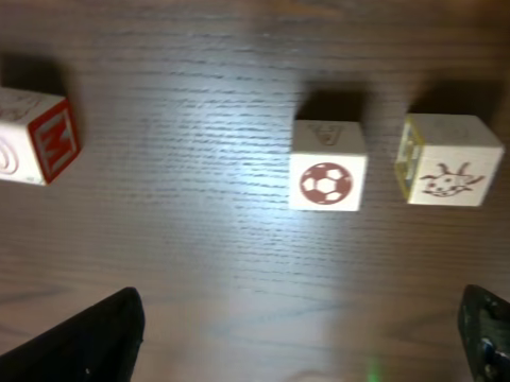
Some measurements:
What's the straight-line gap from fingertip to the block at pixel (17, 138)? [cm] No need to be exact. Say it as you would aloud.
thirteen centimetres

